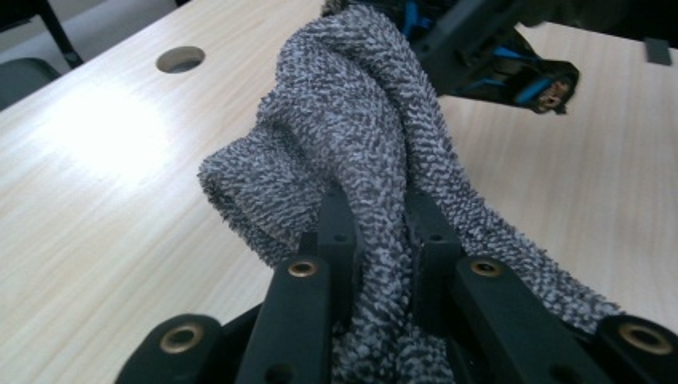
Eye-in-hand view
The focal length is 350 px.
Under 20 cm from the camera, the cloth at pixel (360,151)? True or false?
true
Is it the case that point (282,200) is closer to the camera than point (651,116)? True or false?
true
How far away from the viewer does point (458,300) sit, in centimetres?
roughly 6.7 cm
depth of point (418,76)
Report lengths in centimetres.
roughly 9.7 cm
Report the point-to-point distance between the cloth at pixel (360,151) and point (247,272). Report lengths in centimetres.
roughly 15.7 cm
